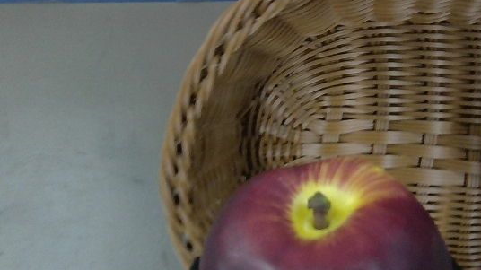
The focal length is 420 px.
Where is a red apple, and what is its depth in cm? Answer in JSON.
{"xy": [321, 247], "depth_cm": 13.3}
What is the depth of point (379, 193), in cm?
14.8
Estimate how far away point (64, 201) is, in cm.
28.4
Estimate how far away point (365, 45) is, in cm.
27.1
